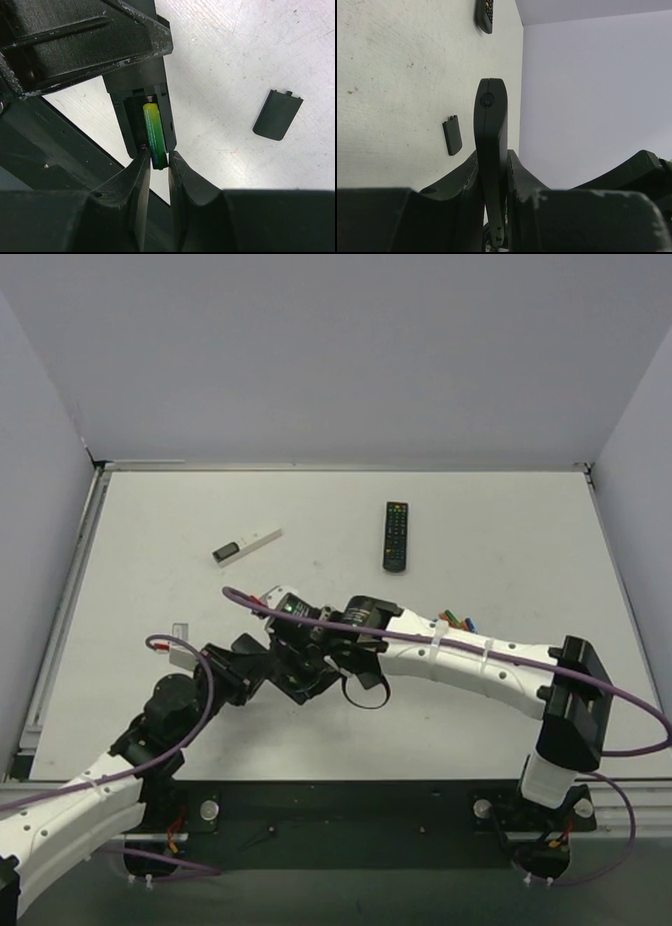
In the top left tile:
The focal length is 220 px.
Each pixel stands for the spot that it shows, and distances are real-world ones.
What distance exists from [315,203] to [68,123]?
0.30 metres

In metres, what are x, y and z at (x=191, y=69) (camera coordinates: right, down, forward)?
(0.028, -0.066, 0.255)

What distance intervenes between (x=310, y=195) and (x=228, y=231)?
0.047 feet

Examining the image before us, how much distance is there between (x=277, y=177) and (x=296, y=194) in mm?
300

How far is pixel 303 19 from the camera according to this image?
0.23m

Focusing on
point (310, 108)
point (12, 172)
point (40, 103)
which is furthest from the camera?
point (12, 172)

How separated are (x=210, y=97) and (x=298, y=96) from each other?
10.2 centimetres

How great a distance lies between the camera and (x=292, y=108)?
0.847 ft

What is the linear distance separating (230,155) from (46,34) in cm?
25.2

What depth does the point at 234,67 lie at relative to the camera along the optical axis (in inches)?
9.90

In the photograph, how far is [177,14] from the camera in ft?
0.77

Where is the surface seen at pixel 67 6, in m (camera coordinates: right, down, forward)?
(-0.047, -0.056, 0.101)

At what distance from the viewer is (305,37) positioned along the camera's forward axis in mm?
235

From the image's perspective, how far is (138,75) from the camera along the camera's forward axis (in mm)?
131

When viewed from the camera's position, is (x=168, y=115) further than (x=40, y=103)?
No

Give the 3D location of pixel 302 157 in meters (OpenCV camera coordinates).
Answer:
(0.174, 0.041, 0.287)

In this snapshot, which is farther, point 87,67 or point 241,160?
point 241,160

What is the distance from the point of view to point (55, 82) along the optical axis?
0.11m

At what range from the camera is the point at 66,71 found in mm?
114

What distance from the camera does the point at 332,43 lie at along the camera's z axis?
235 mm

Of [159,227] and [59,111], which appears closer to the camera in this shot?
[59,111]

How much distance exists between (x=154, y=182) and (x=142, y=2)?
252mm

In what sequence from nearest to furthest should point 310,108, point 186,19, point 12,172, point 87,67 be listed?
point 87,67
point 186,19
point 310,108
point 12,172
